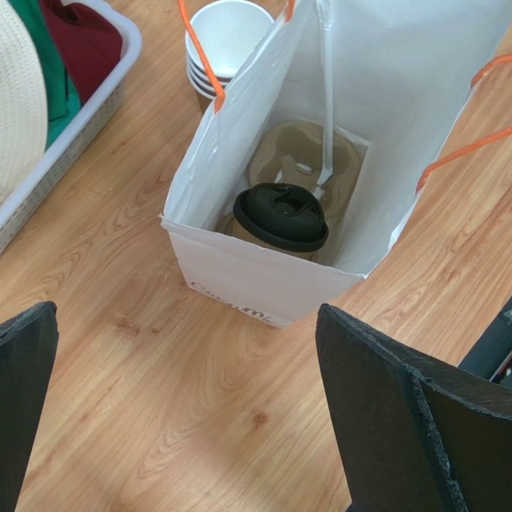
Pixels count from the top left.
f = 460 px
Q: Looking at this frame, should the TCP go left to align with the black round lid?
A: no
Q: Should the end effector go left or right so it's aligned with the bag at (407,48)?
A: right
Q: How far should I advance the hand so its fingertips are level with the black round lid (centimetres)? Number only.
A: 20.5
